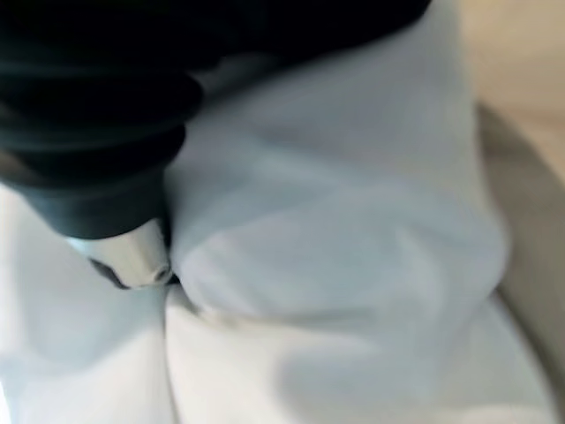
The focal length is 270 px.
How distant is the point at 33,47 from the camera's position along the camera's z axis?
0.166 feet

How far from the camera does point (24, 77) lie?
0.190 ft

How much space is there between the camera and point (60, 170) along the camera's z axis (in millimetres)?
81

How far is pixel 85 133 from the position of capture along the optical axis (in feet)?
0.23

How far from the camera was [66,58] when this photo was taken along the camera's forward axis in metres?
0.05

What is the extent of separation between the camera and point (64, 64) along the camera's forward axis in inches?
2.15

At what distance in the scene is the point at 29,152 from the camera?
0.242ft
